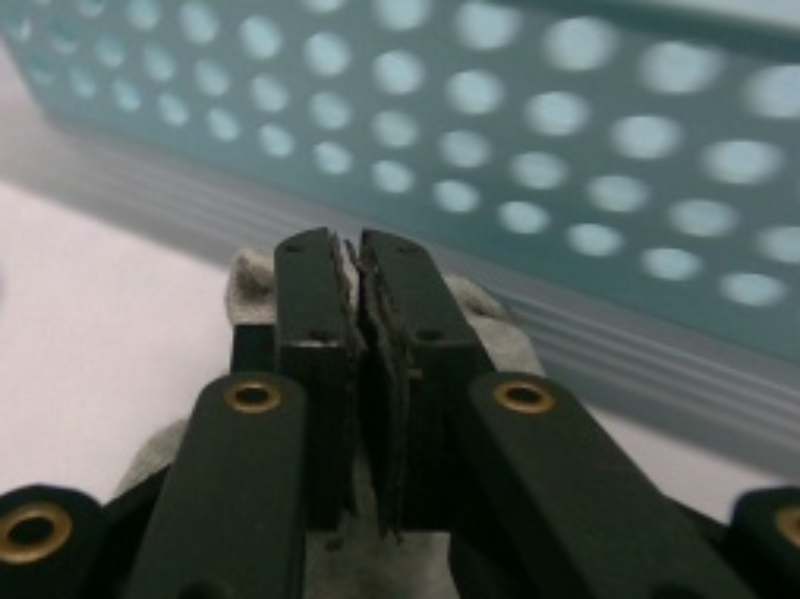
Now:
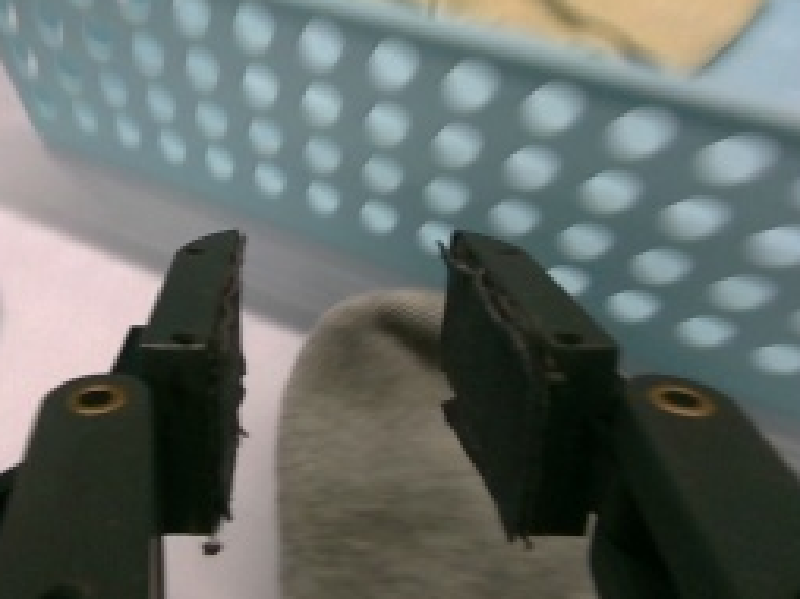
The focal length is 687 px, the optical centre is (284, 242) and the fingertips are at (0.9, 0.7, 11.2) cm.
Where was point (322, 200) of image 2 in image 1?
[332, 161]
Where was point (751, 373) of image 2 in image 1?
[798, 331]
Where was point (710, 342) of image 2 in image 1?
[757, 299]
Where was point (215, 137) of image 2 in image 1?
[216, 96]
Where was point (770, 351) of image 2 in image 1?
out of view
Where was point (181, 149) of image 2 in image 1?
[181, 112]
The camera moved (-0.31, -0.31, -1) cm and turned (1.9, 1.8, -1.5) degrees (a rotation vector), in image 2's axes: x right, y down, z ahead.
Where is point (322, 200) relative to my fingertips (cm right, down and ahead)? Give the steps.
Match in image 1: (332, 161)
Lens distortion: small
Without the rotation = (332, 161) rotated by (-1.9, -1.8, 1.5) degrees = (312, 185)
Parallax in y = 185 - 200 = -15 px
Pixels from centre = 185 - 242 = -57 px
Depth = (focal length * move down - pixels from centre * move ahead) / parallax = (687 * (-0.31) - (-57) * (-1)) / (-15) = (-212.97 - 57) / (-15) = -269.97 / (-15) = 18.0 cm
Right of the camera = (x - centre x) * depth / focal length = (322 - 284) * 18.0 / 687 = 1.0 cm
Down from the camera = (y - centre y) * depth / focal length = (200 - 242) * 18.0 / 687 = -1.1 cm
From the fingertips = (right, down, depth) - fingertips = (1.0, -1.1, 18.0) - (0.9, 0.7, 11.2) = (0.1, -1.8, 6.8) cm
Between the fingers? no
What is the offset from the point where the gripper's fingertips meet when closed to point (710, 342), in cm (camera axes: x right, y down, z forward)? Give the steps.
Match in image 1: (757, 299)
Lens distortion: small
Without the rotation = (757, 299) rotated by (-1.9, -1.8, 1.5) degrees = (726, 332)
Parallax in x = 726 - 710 = 16 px
Pixels from centre = 726 - 284 = 442 px
Depth = (focal length * move right - pixels from centre * move ahead) / parallax = (687 * (-0.31) - 442 * (-1)) / 16 = (-212.97 - (-442)) / 16 = 229.03 / 16 = 14.3 cm
Right of the camera = (x - centre x) * depth / focal length = (710 - 284) * 14.3 / 687 = 8.9 cm
Down from the camera = (y - centre y) * depth / focal length = (342 - 242) * 14.3 / 687 = 2.1 cm
From the fingertips = (right, down, depth) - fingertips = (8.9, 2.1, 14.3) - (0.9, 0.7, 11.2) = (8.0, 1.4, 3.1) cm
Between the fingers? no
